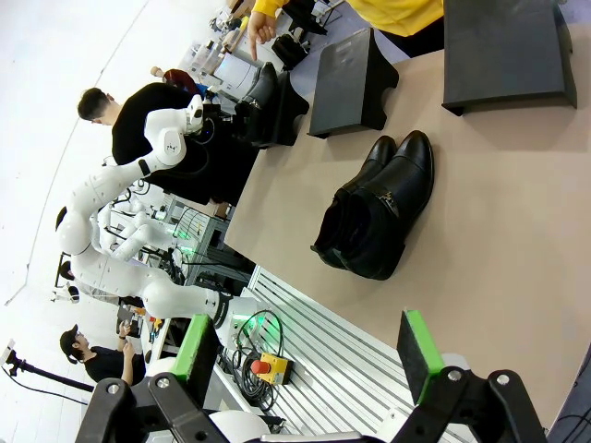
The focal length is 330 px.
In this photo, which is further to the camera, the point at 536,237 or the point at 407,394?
the point at 407,394

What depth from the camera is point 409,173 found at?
0.516m

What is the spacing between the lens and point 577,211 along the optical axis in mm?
302

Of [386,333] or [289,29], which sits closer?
[386,333]

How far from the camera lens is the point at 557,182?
1.102 ft

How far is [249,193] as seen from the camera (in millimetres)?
1204

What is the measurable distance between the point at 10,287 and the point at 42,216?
3.993ft

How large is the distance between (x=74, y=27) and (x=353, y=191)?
5304 mm

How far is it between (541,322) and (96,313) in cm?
540.0

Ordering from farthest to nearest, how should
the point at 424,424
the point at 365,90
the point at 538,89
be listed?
the point at 365,90 → the point at 538,89 → the point at 424,424

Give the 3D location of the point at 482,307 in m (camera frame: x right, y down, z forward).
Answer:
(0.241, 0.103, 0.379)

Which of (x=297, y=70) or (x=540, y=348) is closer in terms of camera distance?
(x=540, y=348)

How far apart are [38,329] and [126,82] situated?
3671mm

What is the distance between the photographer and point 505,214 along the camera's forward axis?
0.394 metres

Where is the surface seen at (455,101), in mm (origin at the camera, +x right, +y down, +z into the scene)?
(247, -195, 453)

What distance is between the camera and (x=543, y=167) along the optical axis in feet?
1.177

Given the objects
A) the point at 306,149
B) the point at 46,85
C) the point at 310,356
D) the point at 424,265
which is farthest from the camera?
the point at 46,85

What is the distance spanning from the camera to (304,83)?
3.295m

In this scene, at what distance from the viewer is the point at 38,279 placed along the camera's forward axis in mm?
4208

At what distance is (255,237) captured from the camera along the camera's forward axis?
1.030 meters

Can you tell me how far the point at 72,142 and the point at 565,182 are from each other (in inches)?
209.03

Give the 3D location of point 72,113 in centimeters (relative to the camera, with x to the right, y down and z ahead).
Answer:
(-326.8, -166.7, 392.2)

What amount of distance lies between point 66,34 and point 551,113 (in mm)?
5524
